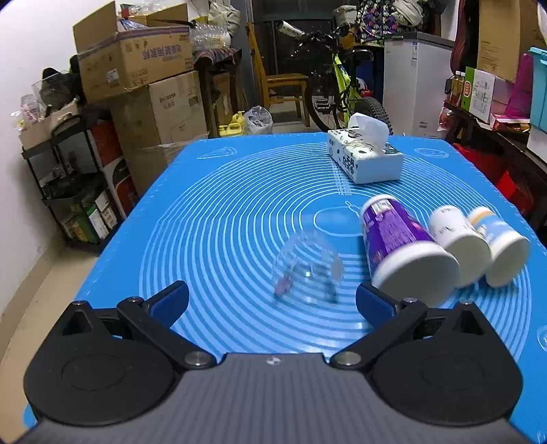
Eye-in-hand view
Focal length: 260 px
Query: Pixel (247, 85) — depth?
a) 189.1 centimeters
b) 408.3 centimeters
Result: a) 189.1 centimeters
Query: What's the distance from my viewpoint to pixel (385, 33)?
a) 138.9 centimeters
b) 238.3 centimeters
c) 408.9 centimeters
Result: a) 138.9 centimeters
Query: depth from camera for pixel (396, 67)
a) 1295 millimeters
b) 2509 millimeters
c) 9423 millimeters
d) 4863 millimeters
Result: a) 1295 millimeters
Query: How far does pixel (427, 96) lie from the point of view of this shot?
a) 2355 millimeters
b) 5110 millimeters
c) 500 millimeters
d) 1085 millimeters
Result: d) 1085 millimeters
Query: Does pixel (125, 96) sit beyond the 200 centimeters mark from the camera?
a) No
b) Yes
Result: a) No
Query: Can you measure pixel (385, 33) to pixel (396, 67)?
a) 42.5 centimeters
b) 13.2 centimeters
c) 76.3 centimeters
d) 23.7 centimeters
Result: a) 42.5 centimeters
